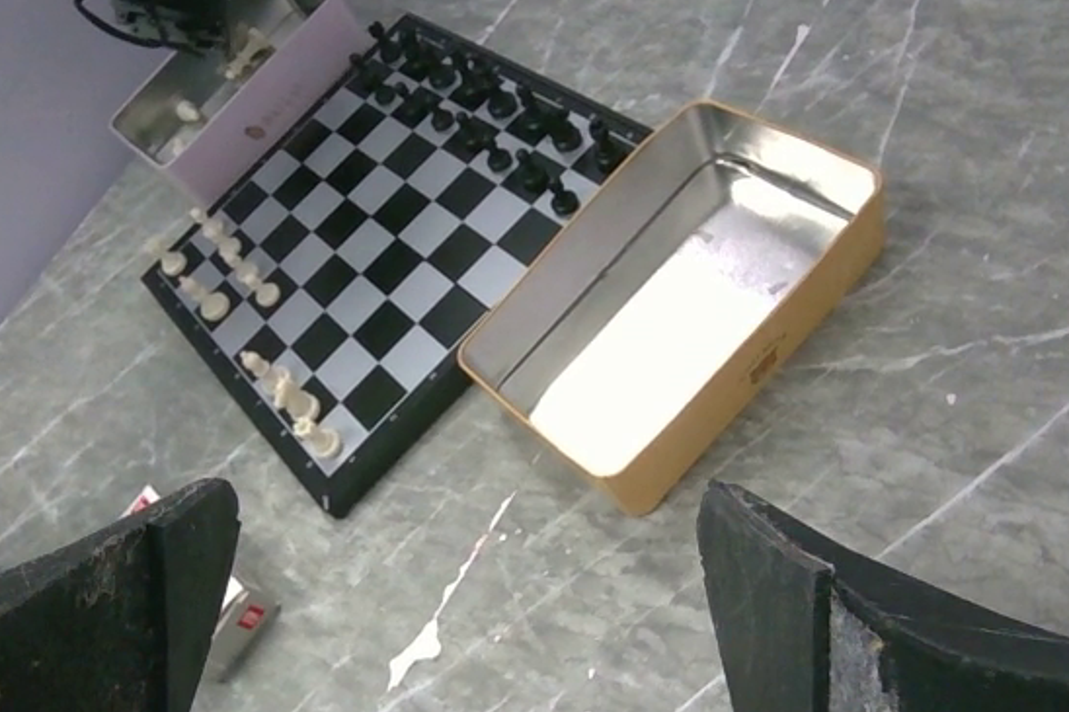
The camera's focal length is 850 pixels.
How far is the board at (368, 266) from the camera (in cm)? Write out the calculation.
Actual size ≈ 28.1 cm
Edge pixels: (236, 402), (549, 81)
Size in pixels = √((549 − 236)² + (402 − 81)²) = 448 px
Depth = focal length × actual size ÷ size in pixels = 850 × 28.1 ÷ 448 = 53.3 cm
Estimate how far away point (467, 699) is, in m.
0.394
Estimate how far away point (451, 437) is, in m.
0.463
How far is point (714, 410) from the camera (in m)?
0.381
